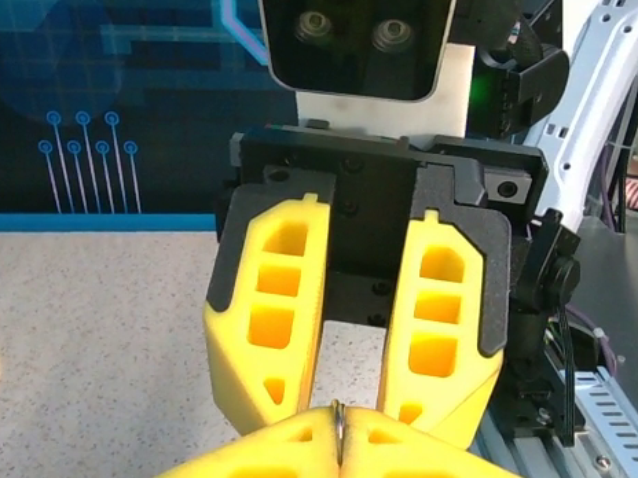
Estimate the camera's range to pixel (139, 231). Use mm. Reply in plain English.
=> From where the picture was taken, pixel (139, 231) is about 699 millimetres away.
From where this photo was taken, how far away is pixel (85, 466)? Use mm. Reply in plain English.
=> The camera is separated from pixel (85, 466) by 385 millimetres.
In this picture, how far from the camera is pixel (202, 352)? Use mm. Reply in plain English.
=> In this image, the depth of pixel (202, 352) is roughly 496 millimetres.
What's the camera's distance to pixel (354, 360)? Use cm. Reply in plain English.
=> Looking through the camera, pixel (354, 360) is about 48.8 centimetres away.
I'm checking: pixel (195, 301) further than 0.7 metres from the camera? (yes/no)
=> No.
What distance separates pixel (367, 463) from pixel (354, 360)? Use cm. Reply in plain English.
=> The segment joining pixel (367, 463) and pixel (354, 360) has a length of 42.6 centimetres.
